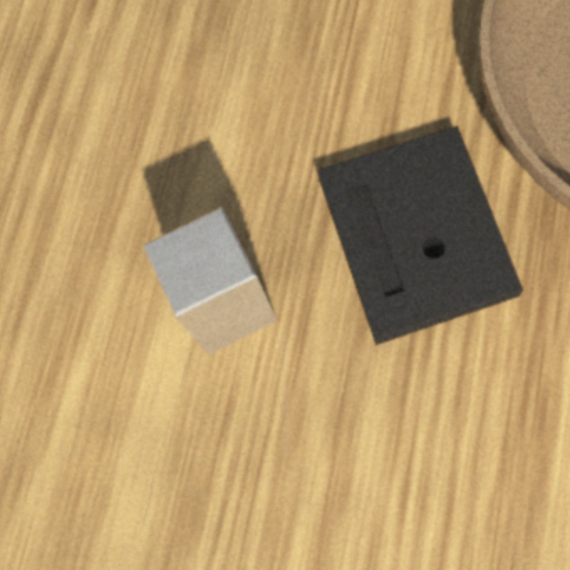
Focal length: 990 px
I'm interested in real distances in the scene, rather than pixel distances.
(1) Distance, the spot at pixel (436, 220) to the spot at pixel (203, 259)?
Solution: 9.4 cm
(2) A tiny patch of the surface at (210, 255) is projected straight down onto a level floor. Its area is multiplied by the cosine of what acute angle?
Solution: 0 degrees
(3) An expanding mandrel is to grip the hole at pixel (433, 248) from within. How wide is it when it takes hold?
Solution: 0.8 cm
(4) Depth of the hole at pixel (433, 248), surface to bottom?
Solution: 1.0 cm
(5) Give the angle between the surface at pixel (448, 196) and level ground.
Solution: 0 degrees
